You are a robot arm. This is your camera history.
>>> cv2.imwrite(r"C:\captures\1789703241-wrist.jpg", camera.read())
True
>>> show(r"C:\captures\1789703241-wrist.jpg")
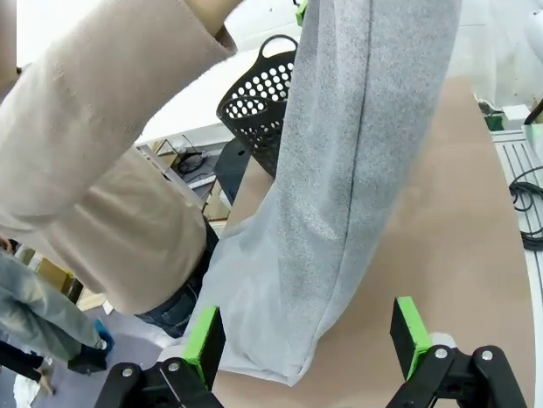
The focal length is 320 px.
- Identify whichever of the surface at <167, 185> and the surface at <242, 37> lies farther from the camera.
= surface at <242, 37>
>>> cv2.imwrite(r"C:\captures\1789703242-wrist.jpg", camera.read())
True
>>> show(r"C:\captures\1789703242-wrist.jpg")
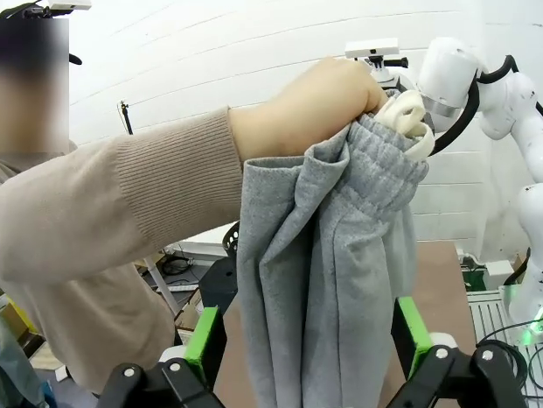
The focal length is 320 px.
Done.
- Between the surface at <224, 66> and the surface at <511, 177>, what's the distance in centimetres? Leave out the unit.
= 181
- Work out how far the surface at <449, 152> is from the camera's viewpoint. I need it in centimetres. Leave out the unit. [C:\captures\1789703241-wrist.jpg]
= 57
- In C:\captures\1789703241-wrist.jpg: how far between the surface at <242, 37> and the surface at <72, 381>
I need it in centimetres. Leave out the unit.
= 250
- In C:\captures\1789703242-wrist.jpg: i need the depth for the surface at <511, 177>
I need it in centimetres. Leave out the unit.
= 143
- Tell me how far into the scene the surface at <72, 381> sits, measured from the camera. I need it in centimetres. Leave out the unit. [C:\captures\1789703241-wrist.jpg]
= 162
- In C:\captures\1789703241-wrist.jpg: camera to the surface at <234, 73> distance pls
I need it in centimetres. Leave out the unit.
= 125
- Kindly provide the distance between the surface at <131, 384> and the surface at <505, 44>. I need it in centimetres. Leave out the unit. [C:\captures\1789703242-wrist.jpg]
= 197
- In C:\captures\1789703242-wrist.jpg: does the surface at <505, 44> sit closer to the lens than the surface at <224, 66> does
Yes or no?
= yes
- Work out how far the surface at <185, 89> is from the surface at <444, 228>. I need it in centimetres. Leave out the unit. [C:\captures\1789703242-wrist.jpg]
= 182
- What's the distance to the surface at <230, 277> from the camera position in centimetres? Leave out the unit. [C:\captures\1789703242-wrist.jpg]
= 138
